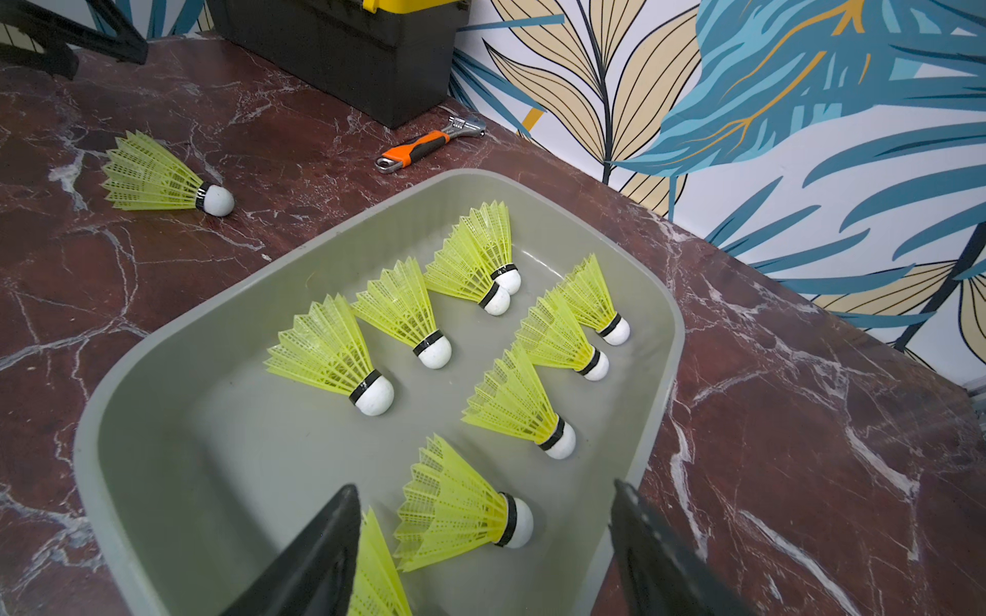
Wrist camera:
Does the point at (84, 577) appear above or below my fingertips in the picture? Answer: Below.
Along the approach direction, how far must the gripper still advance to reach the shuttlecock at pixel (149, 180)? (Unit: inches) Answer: Approximately 9.9 inches.
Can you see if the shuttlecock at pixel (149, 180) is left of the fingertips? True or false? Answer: True.
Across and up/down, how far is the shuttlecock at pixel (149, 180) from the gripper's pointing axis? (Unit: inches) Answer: 11.7 inches to the left, then 1.7 inches up.
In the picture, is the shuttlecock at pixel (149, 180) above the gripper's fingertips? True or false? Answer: True.
